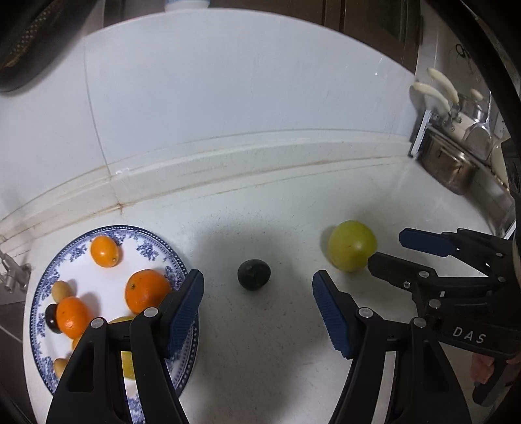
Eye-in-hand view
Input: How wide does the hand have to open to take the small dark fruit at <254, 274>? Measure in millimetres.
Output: The breadth of the small dark fruit at <254, 274> is about 28 mm.
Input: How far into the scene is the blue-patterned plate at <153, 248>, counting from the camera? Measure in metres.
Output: The estimated depth of the blue-patterned plate at <153, 248> from the camera is 0.184 m.
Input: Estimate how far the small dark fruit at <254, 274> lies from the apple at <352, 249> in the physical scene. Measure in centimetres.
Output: The apple at <352, 249> and the small dark fruit at <254, 274> sit about 8.9 cm from each other.
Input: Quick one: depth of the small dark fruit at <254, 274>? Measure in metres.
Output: The small dark fruit at <254, 274> has a depth from the camera of 0.161 m.
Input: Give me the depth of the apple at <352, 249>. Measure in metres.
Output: The camera is separated from the apple at <352, 249> by 0.165 m.
